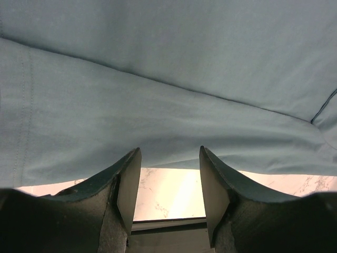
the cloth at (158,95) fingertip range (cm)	10
